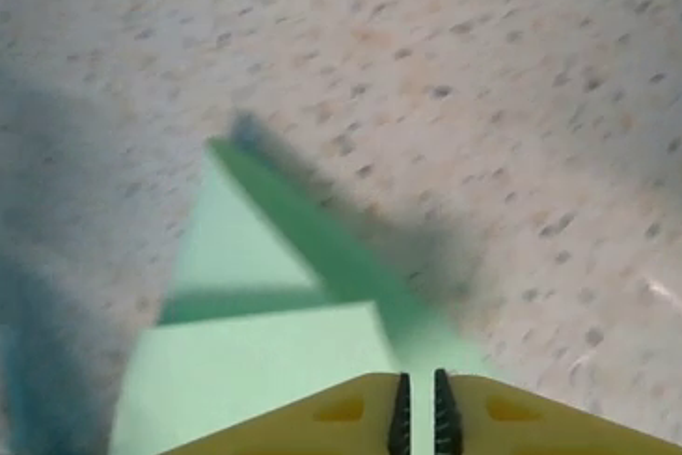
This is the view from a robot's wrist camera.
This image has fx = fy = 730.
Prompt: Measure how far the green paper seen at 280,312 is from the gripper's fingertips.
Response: 7.5 cm

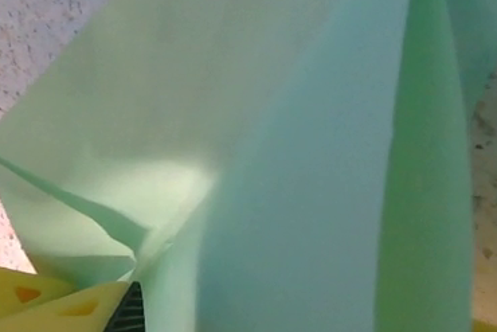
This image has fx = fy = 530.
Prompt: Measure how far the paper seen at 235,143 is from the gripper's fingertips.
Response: 3.2 cm

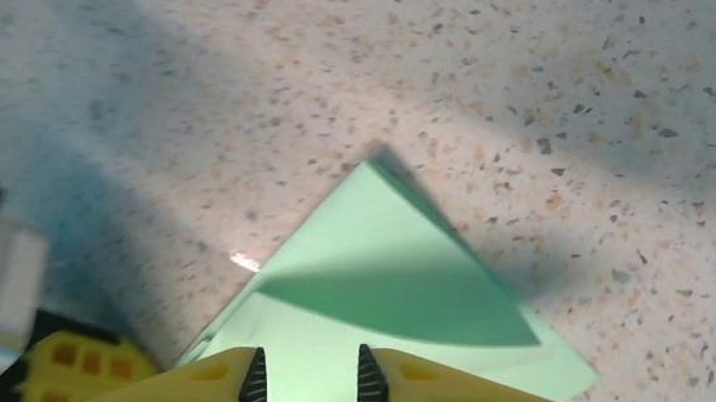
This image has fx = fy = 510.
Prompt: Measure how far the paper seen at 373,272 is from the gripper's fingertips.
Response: 7.5 cm

